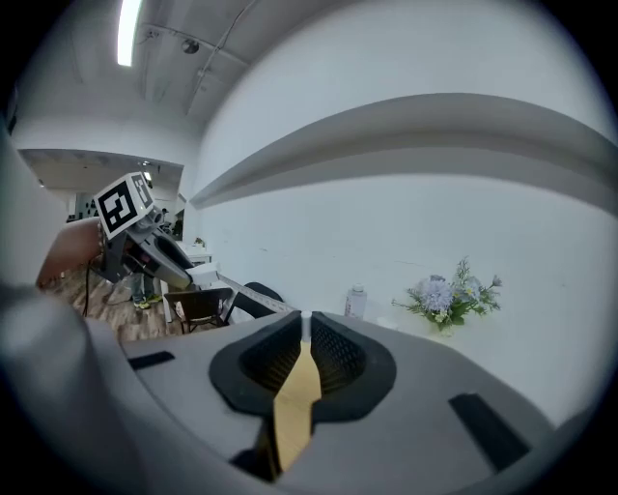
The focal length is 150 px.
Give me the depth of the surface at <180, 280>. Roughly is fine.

7 in

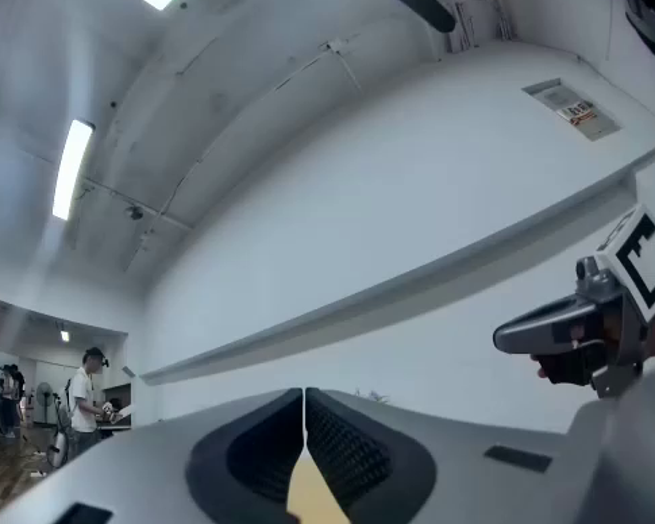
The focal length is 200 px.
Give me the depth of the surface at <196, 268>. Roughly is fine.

69 in

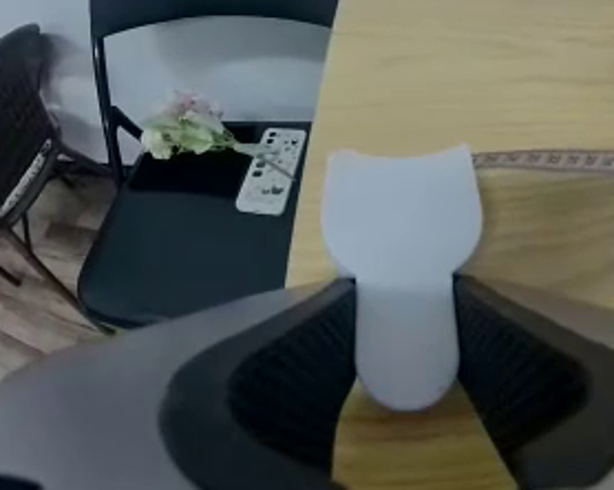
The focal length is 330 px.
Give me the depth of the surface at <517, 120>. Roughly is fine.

5 in

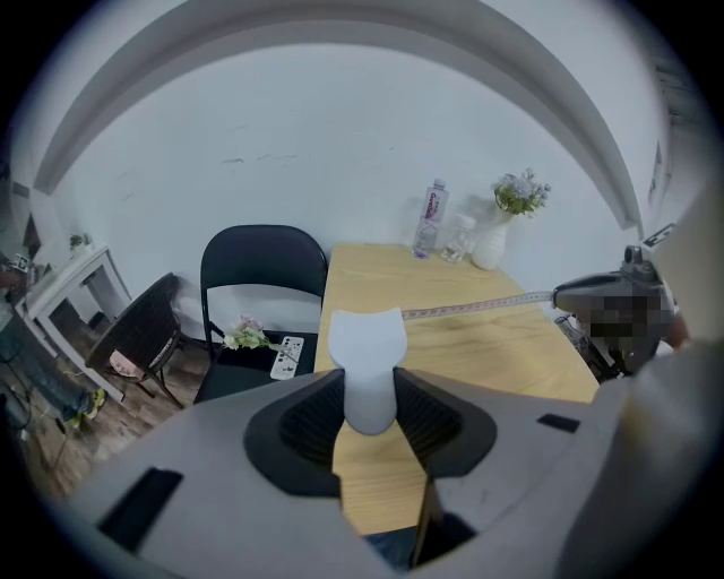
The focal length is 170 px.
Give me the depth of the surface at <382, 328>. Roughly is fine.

5 in

